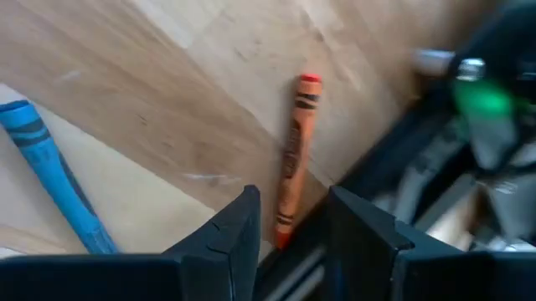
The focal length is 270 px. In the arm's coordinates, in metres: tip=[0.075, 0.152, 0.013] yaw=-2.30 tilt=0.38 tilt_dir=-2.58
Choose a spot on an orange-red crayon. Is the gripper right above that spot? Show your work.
Orange-red crayon: pixel (295, 159)
Going straight down, the gripper lands at: (274, 164)
Error right in the image ≈ 0.009 m
Error up in the image ≈ 0.004 m
Image right, in the arm's axes = (cos(yaw), sin(yaw)) = (cos(-2.30), sin(-2.30)) = (-0.666, -0.746)
Image up, in the arm's axes = (-sin(yaw), cos(yaw)) = (0.746, -0.666)
Move = error right · image right + error up · image up = 0.009 · (-0.666, -0.746) + 0.004 · (0.746, -0.666) = (-0.003, -0.009) m
Goal = tip + move = (0.075, 0.152) + (-0.003, -0.009) = (0.072, 0.143) m
Length of the move = √((-0.003)² + (-0.009)²) = 0.009 m
Lined up (within 0.02 m)? 0.009 < 0.02, so yes
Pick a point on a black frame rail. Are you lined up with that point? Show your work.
Black frame rail: pixel (378, 181)
Going straight down, the gripper lands at: (274, 164)
Error right in the image ≈ 0.052 m
Error up in the image ≈ -0.012 m
Image right, in the arm's axes = (cos(yaw), sin(yaw)) = (cos(-2.30), sin(-2.30)) = (-0.666, -0.746)
Image up, in the arm's axes = (-sin(yaw), cos(yaw)) = (0.746, -0.666)
Move = error right · image right + error up · image up = 0.052 · (-0.666, -0.746) + (-0.012) · (0.746, -0.666) = (-0.044, -0.031) m
Goal = tip + move = (0.075, 0.152) + (-0.044, -0.031) = (0.031, 0.121) m
Length of the move = √((-0.044)² + (-0.031)²) = 0.054 m
Lined up (within 0.02 m)? 0.054 ≥ 0.02, so no
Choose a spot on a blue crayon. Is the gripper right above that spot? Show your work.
Blue crayon: pixel (51, 177)
Going straight down, the gripper lands at: (274, 164)
Error right in the image ≈ -0.085 m
Error up in the image ≈ 0.016 m (measured in the arm's xy plane; from this camera angle, the point appears below the landing spot)
Image right, in the arm's axes = (cos(yaw), sin(yaw)) = (cos(-2.30), sin(-2.30)) = (-0.666, -0.746)
Image up, in the arm's axes = (-sin(yaw), cos(yaw)) = (0.746, -0.666)
Move = error right · image right + error up · image up = -0.085 · (-0.666, -0.746) + 0.016 · (0.746, -0.666) = (0.069, 0.053) m
Goal = tip + move = (0.075, 0.152) + (0.069, 0.053) = (0.144, 0.205) m
Length of the move = √(0.069² + 0.053²) = 0.087 m
Lined up (within 0.02 m)? 0.087 ≥ 0.02, so no
